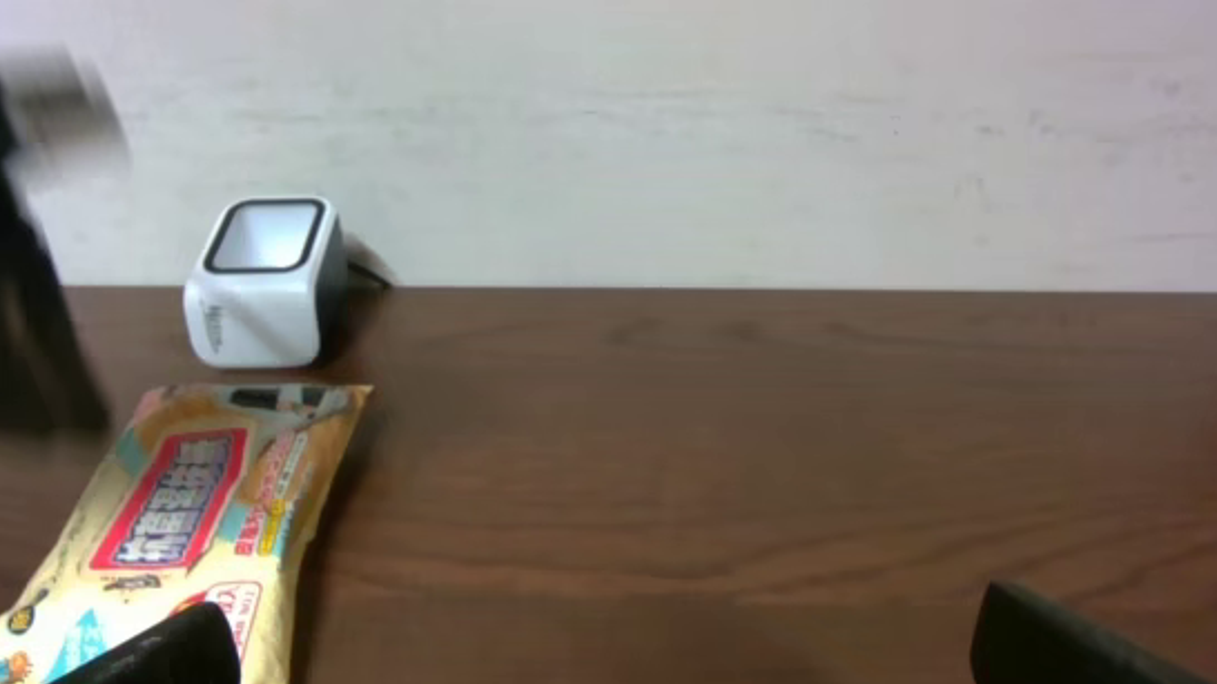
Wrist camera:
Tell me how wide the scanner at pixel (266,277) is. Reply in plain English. Width-wise, the scanner at pixel (266,277) comes in at 10.9cm.
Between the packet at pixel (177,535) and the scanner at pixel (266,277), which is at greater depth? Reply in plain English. Between the scanner at pixel (266,277) and the packet at pixel (177,535), the one that lies farther from the camera is the scanner.
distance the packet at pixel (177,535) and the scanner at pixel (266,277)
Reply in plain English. From the packet at pixel (177,535) to the scanner at pixel (266,277) it is 22.0cm.
